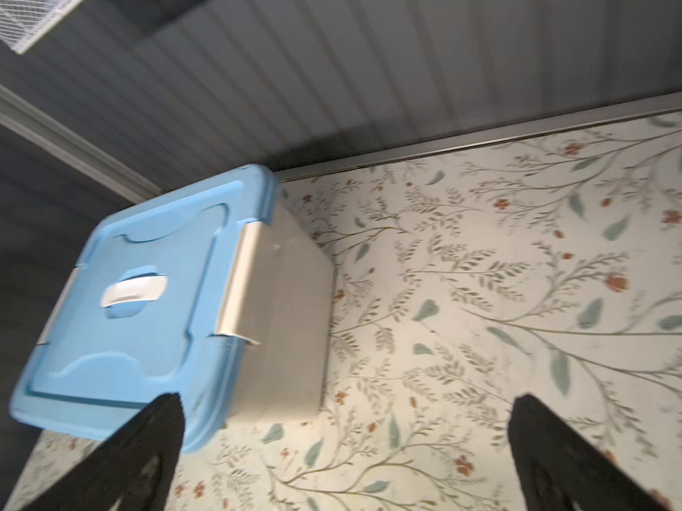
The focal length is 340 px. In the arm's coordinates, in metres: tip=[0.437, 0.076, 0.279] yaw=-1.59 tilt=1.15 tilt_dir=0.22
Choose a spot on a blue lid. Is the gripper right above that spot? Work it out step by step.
Blue lid: at (132, 344)
Going straight down, the gripper lands at: (490, 458)
Offset right in the picture: about -0.271 m
Offset up in the picture: about 0.084 m
Picture right, in the arm's axes = (cos(yaw), sin(yaw)) = (cos(-1.59), sin(-1.59)) = (-0.019, -1.000)
Picture up, in the arm's axes = (-sin(yaw), cos(yaw)) = (1.000, -0.019)
Move = offset right * picture right + offset up * picture up = -0.271 * (-0.019, -1.000) + 0.084 * (1.000, -0.019) = (0.089, 0.269) m
New position = tip + move = (0.437, 0.076) + (0.089, 0.269) = (0.526, 0.345) m
Length of the move = sqrt(0.089^2 + 0.269^2) = 0.283 m
Lined up (within 0.02 m)? 0.283 >= 0.02, so no
